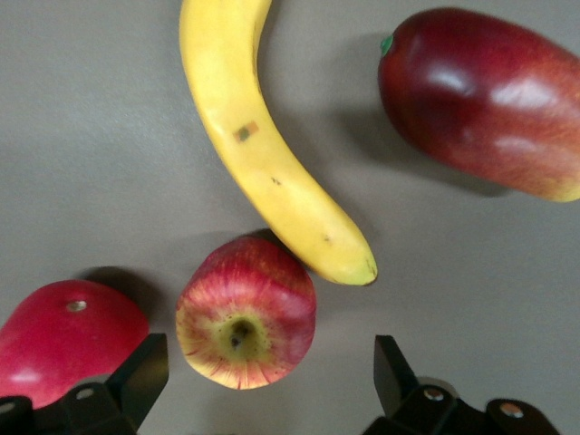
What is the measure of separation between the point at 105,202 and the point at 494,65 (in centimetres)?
21.0

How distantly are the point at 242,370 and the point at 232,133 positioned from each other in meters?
0.110

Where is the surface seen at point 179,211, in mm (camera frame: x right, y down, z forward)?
(-67, -6, 209)

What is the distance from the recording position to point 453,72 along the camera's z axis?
0.141m

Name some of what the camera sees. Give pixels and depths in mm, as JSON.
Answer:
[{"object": "apple", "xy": [246, 324], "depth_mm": 165}, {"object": "oblong red-and-yellow mango", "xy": [489, 100], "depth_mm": 140}, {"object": "banana", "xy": [263, 153], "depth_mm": 166}, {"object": "pinkish-red round fruit", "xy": [63, 336], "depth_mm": 165}]

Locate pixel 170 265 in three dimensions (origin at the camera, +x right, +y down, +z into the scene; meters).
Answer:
(-0.076, 0.027, 0.217)

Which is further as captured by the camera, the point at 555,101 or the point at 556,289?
the point at 556,289

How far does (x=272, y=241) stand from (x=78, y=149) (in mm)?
124

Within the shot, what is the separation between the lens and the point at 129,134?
199mm

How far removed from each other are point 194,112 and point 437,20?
5.06 inches

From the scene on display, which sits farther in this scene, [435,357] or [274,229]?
[435,357]

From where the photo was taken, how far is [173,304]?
0.733ft

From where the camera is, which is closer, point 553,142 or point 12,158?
point 553,142

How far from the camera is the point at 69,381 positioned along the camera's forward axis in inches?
6.40

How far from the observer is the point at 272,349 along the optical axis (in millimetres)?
161

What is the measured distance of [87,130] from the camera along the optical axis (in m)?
0.198

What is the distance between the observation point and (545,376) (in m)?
0.234

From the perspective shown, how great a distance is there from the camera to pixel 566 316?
0.224 metres
